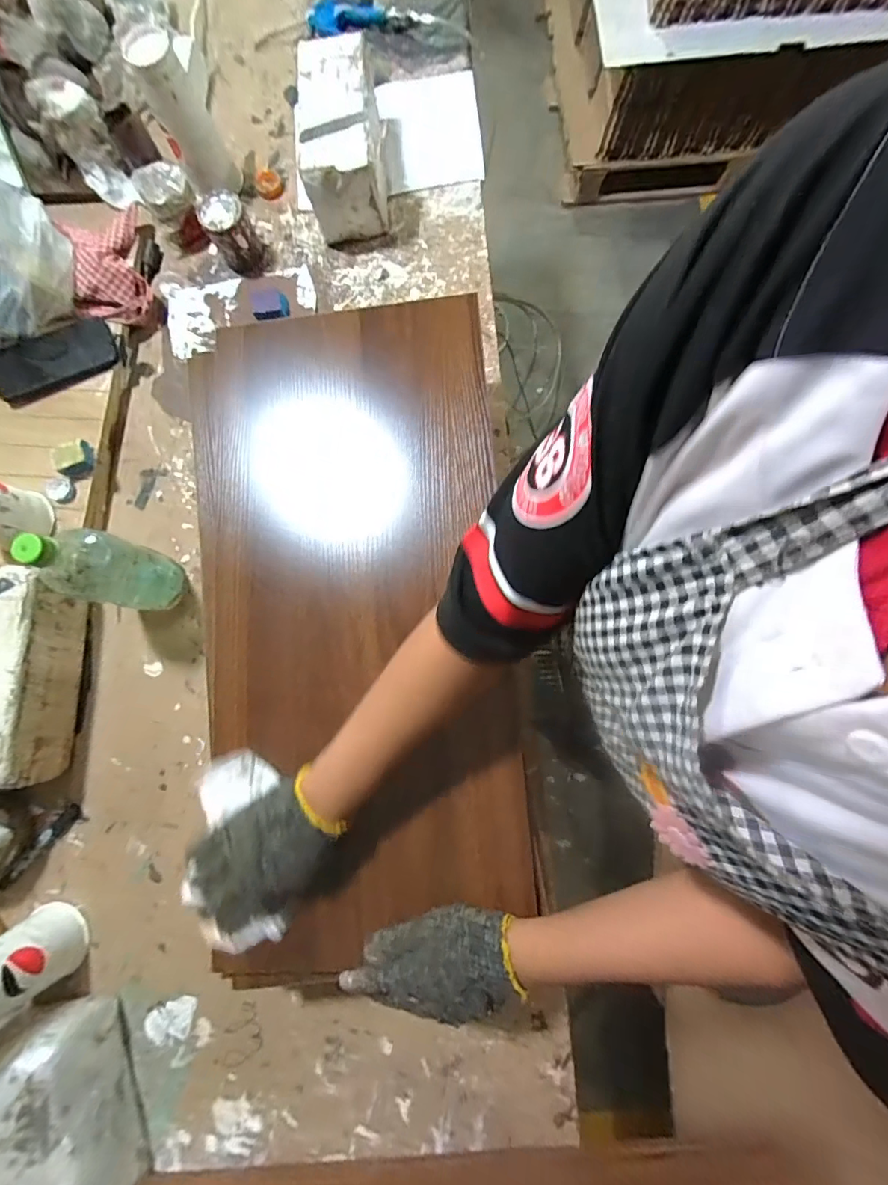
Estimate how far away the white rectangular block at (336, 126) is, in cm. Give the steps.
Edge pixels: (326, 38), (347, 244)
Real size ≈ 30.7 cm
Size in the image = √((347 − 326)² + (244 − 38)²) = 207 px
Focal length ≈ 460 px
Depth = focal length × real size / size in the image = 460 × 30.7 / 207 = 68.2 cm
